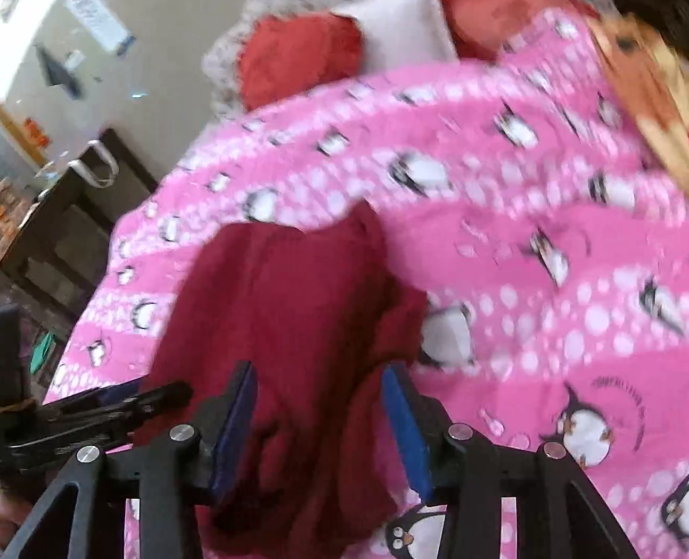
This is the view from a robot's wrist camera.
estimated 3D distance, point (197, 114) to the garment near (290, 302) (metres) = 1.59
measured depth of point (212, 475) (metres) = 0.06
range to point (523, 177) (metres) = 0.25
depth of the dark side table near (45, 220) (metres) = 1.11
